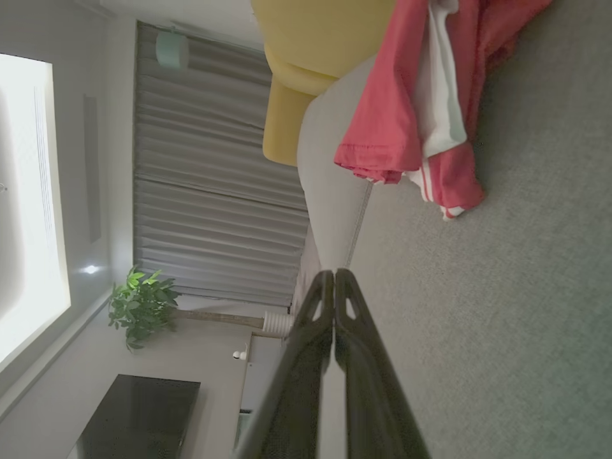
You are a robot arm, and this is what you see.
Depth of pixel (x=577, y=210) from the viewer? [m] 0.124 meters
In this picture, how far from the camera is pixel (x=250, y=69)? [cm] 349.3 centimeters
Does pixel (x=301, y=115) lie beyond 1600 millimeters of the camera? yes
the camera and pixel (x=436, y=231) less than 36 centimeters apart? yes
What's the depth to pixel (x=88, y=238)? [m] 3.664 meters
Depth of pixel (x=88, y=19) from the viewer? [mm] 3035 millimeters
